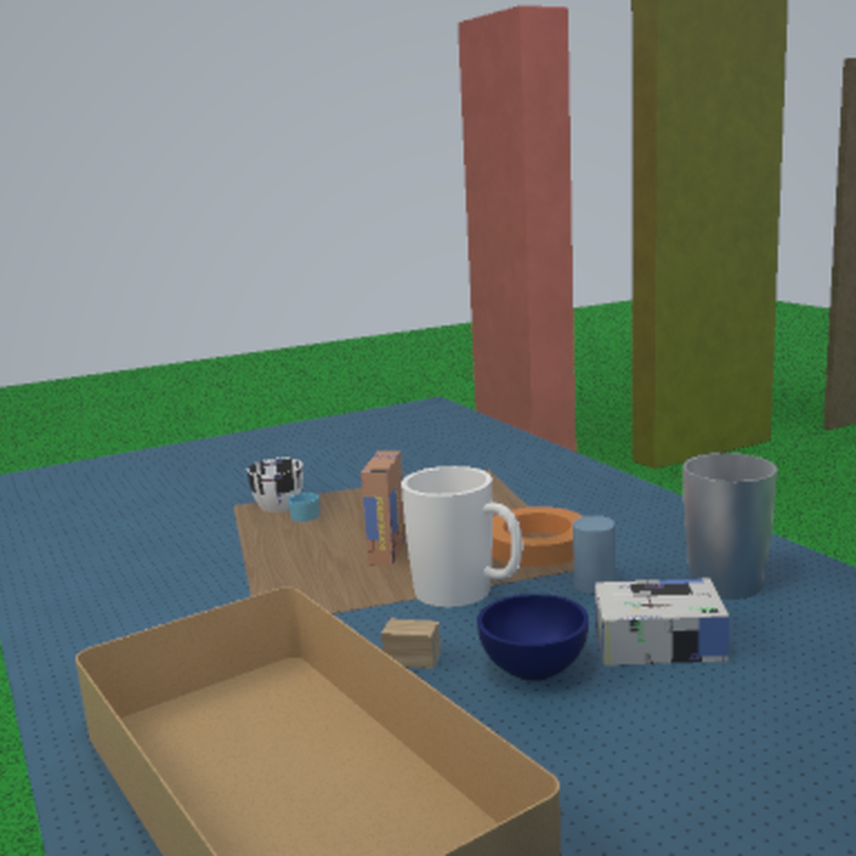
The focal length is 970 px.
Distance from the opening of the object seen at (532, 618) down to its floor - 0.041 meters
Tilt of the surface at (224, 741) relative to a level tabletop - 0 degrees
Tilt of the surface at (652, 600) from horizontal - 0 degrees
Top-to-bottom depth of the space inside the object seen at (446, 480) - 0.112 meters
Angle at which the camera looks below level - 16 degrees
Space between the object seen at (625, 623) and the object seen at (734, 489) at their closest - 0.044 meters
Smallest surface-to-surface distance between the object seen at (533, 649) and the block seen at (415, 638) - 0.040 meters
